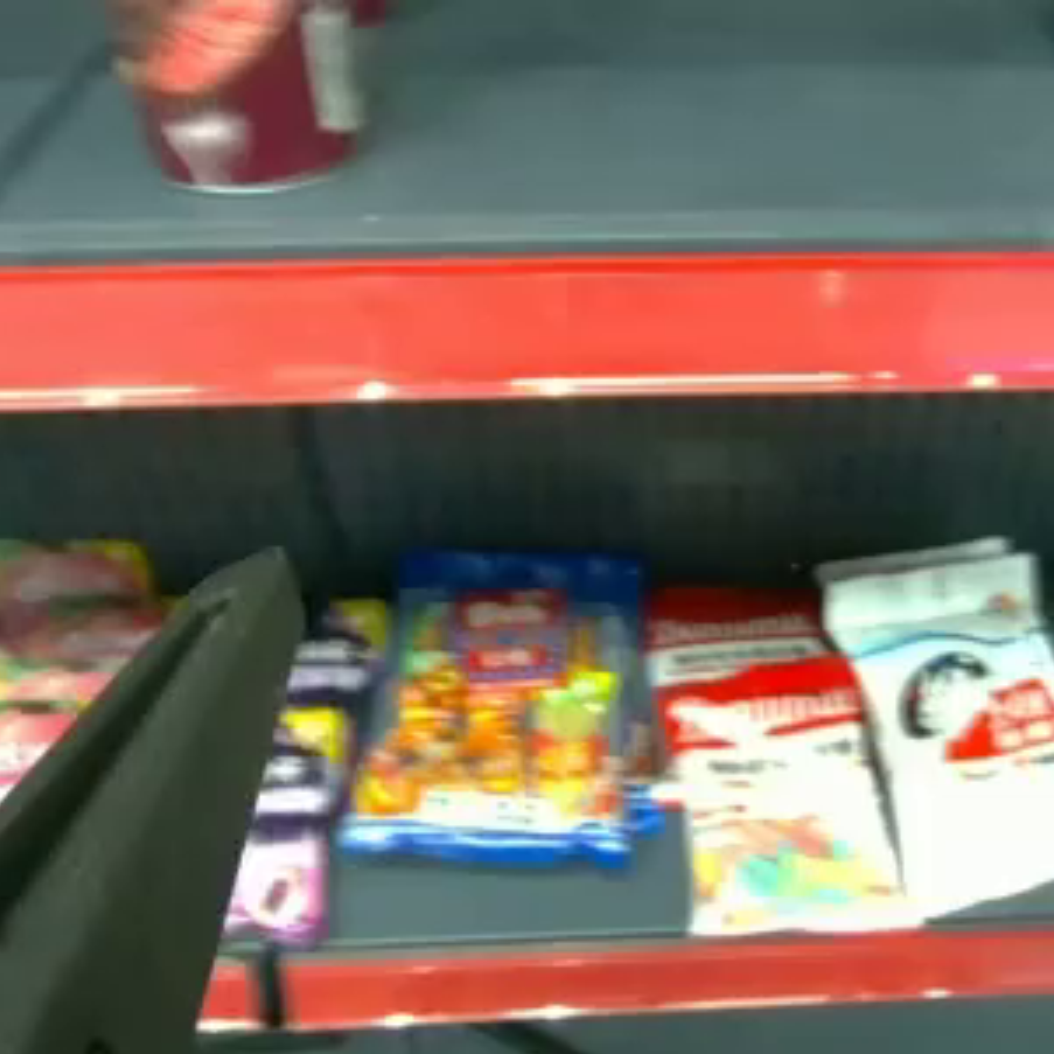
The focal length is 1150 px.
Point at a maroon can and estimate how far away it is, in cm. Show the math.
Location: (232, 64)
Opposite edges: (138, 96), (358, 96)
Size in pixels = 358 - 138 = 220 px
Actual size ~ 6.6 cm
Depth = focal length * actual size / size in pixels = 1150 * 6.6 / 220 = 34.5 cm
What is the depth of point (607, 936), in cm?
62.8
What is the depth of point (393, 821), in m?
0.645
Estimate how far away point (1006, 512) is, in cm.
79.9
